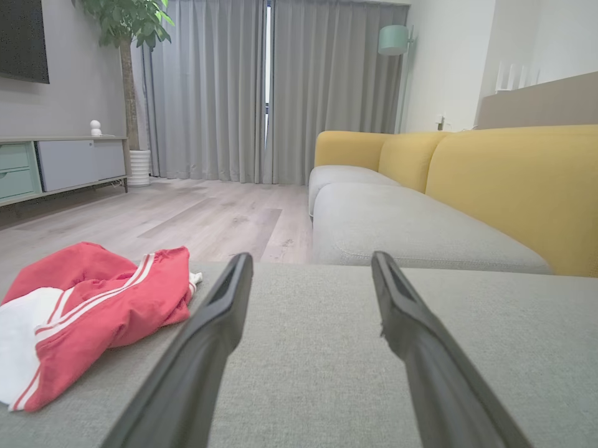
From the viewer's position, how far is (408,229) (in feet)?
2.63

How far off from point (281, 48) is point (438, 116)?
209.3cm

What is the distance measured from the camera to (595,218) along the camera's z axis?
25.50 inches

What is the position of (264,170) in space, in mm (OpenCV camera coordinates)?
(-428, -676, 3877)

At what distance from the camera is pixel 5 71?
1.90 m

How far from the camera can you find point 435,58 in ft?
8.23

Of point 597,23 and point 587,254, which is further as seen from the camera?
point 597,23

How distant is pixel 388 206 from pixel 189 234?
122.5 cm

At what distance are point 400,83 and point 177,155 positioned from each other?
9.213 feet

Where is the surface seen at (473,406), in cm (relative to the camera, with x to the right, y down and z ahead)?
(3.2, 3.4, 5.3)

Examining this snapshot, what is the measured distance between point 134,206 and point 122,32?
5.735 ft

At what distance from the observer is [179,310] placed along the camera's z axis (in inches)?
13.02

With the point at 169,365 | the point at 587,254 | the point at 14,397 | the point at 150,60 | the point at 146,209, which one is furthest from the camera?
the point at 150,60

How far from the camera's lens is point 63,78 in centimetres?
247.8

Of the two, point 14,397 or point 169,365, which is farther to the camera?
point 14,397

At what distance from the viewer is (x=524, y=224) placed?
2.834ft

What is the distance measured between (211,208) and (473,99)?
1982 millimetres

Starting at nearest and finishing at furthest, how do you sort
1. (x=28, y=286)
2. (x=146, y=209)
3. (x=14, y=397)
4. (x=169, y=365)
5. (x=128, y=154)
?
(x=169, y=365), (x=14, y=397), (x=28, y=286), (x=146, y=209), (x=128, y=154)

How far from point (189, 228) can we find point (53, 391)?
1762 millimetres

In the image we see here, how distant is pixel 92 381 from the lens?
25.2 cm

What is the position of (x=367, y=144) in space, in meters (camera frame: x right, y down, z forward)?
(0.639, -0.747, 2.847)

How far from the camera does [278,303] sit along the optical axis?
373mm

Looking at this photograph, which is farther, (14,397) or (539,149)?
(539,149)
